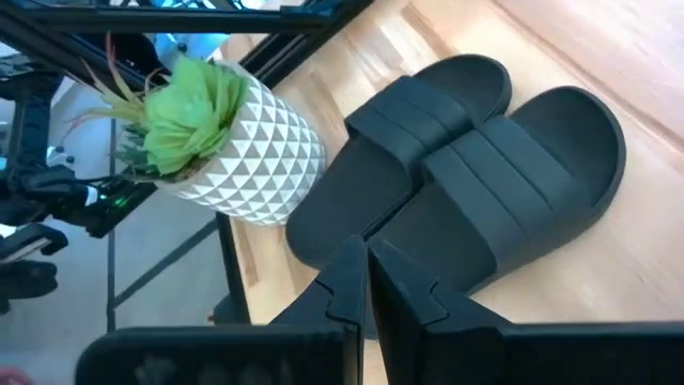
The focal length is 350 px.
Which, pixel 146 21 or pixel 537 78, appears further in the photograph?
pixel 146 21

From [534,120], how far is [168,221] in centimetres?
247.8

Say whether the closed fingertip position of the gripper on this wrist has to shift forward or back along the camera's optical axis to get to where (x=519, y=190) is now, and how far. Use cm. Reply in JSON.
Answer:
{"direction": "forward", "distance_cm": 10.3}

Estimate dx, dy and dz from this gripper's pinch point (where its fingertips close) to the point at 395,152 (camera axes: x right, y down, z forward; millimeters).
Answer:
(29, -48, 151)

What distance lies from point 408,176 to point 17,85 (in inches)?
24.03

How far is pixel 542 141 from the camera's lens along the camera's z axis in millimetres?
238

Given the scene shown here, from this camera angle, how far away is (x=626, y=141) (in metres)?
0.238

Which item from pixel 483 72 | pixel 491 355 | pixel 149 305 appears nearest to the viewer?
pixel 491 355

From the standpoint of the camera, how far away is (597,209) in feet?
0.702

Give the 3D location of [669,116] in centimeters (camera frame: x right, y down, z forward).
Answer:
(21.9, -5.1, 23.1)

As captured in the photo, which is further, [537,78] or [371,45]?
[371,45]

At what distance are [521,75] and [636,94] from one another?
0.269 feet

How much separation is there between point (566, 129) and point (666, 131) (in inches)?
2.46

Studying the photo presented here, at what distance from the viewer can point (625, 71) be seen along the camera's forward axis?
254 mm

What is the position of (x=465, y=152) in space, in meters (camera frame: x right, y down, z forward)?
(0.083, -0.027, 0.236)

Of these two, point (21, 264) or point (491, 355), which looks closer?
point (491, 355)

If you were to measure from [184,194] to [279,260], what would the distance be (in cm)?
12.2

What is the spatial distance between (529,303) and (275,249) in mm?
247

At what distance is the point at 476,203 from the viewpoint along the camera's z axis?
0.710ft

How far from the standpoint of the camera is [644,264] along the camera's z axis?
0.213m

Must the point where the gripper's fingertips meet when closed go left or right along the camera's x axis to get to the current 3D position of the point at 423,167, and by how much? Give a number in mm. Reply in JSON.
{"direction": "right", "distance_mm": 47}

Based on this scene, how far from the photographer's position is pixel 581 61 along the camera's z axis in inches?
10.74

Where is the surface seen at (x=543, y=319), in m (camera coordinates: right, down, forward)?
(0.134, 0.085, 0.230)

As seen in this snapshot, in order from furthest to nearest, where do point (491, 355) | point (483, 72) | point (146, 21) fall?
point (146, 21) > point (483, 72) > point (491, 355)

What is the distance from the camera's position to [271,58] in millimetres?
480

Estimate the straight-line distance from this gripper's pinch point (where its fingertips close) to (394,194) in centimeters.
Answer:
18.3

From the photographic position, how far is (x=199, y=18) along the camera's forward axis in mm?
388
